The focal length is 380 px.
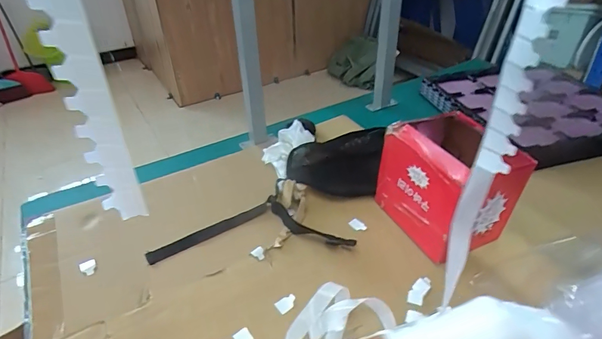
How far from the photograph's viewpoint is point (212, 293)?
49.7 centimetres

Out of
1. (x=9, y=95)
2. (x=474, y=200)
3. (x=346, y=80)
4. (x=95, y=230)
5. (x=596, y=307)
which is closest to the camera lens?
(x=474, y=200)

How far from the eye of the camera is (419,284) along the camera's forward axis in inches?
19.92

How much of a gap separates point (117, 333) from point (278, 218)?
0.265m

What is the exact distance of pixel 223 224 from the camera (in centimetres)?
59.6

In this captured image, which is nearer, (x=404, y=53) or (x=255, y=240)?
(x=255, y=240)

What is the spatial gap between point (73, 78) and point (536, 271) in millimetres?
505

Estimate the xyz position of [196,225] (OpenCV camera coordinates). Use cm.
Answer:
(-15.9, 8.5, 58.5)

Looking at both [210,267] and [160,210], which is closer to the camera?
[210,267]

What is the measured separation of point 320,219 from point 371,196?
0.091m

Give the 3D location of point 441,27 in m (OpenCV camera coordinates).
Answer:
(0.845, -0.852, 2.307)

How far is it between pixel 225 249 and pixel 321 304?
0.558ft

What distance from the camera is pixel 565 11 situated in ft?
5.127

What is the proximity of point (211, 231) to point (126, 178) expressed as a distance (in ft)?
1.096

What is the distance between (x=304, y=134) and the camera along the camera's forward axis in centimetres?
72.7

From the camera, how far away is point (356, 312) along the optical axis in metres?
0.458

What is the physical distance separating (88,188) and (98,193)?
2.6 centimetres

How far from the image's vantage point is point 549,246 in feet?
1.615

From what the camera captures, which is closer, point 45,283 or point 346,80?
point 45,283

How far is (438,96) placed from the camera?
85.3 cm

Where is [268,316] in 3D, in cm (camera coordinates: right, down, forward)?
(-4.0, 18.1, 47.7)

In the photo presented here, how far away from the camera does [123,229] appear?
58.2 centimetres

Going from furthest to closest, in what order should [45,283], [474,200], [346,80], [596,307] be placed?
[346,80], [45,283], [596,307], [474,200]
